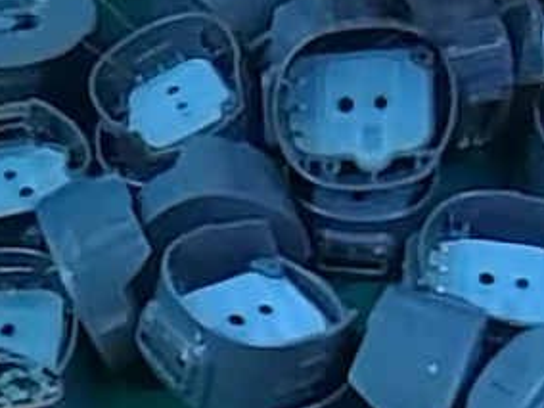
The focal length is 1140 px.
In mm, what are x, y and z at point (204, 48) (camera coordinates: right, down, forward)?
(-12, -26, 194)

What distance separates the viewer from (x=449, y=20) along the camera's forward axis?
192mm

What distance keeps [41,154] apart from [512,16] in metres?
0.081

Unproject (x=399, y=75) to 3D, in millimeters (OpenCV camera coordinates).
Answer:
(19, -19, 177)

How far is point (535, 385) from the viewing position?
0.155 metres

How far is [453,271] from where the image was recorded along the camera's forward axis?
0.177 meters

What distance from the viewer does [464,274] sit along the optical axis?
0.176 metres

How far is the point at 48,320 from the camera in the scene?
0.173 metres

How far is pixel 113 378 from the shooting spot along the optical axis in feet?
0.566

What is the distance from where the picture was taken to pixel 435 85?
0.177 meters

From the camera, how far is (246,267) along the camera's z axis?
0.167m

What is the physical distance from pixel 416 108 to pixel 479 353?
0.135 ft

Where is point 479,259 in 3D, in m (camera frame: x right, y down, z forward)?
(0.032, 0.009, 0.177)

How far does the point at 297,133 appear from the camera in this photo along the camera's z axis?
0.589 feet
